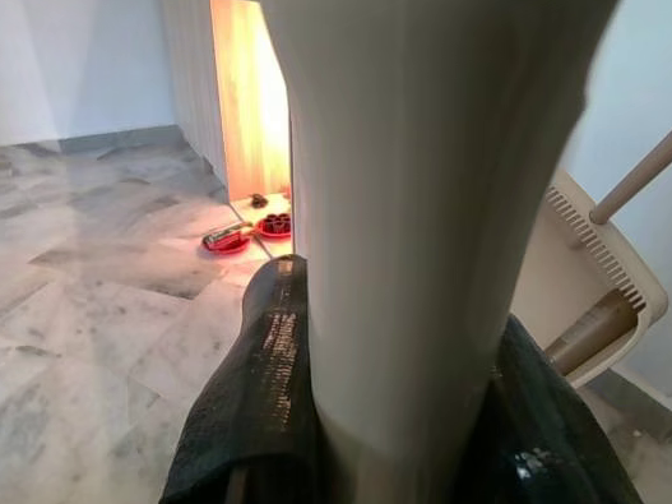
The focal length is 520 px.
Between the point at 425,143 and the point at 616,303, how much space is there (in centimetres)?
54.1

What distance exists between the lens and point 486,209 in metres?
0.06

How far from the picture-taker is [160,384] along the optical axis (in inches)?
45.67

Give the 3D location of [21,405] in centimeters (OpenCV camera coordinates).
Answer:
(-68.5, 33.3, 110.2)

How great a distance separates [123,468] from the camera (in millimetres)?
970

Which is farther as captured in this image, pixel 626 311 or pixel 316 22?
pixel 626 311

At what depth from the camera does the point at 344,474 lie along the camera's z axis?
2.50 inches

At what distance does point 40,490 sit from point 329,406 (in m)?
1.11

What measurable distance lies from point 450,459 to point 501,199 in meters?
0.03

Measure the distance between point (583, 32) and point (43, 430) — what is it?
123.8 centimetres

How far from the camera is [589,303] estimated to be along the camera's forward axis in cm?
54.4

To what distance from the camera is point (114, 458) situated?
0.99 meters

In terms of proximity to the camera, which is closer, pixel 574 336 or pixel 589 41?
pixel 589 41

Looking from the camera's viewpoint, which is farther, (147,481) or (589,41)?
(147,481)

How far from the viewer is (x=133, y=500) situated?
91.5cm

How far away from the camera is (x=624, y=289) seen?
51.3 cm

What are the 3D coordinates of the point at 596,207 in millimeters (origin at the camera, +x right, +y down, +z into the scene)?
(271, -46, 534)
